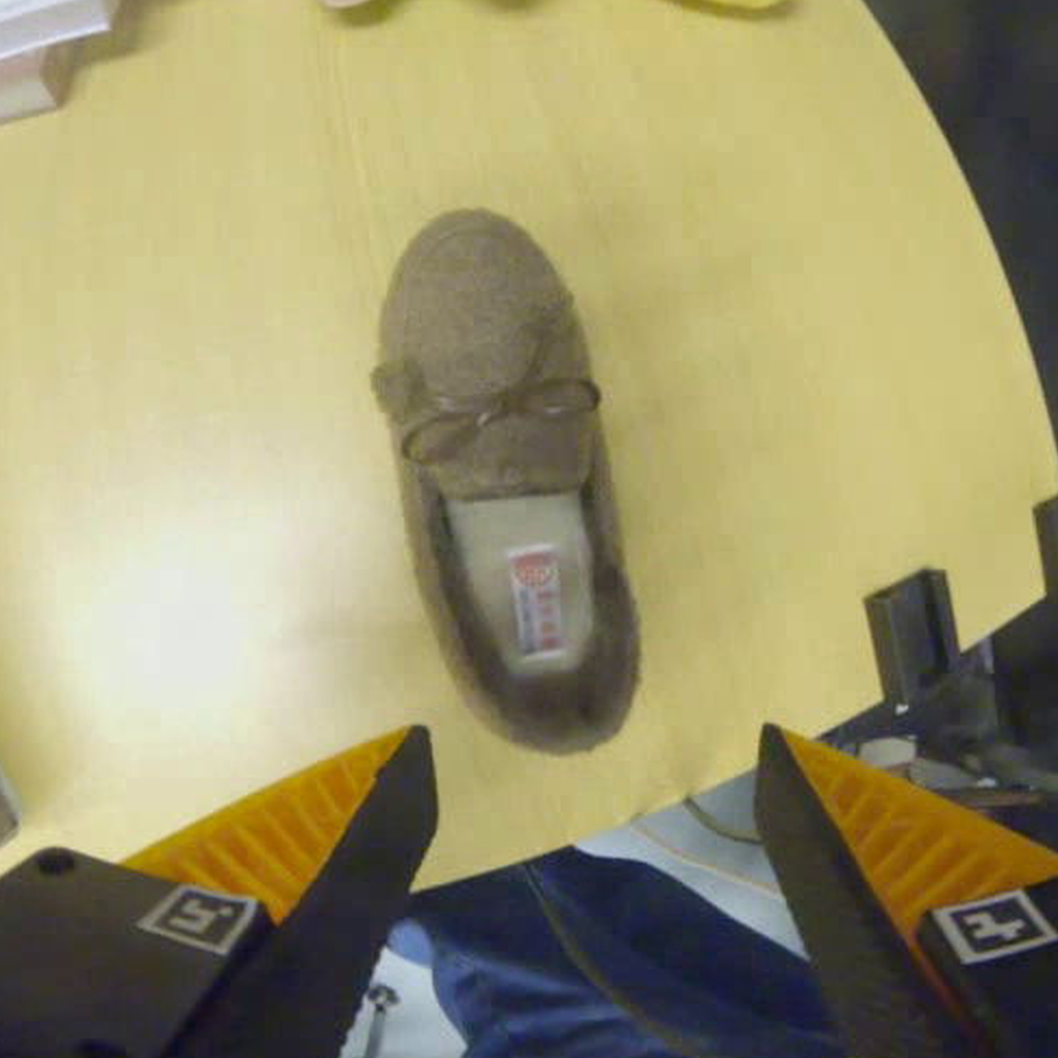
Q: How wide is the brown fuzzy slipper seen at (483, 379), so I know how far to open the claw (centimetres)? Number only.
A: 7.3
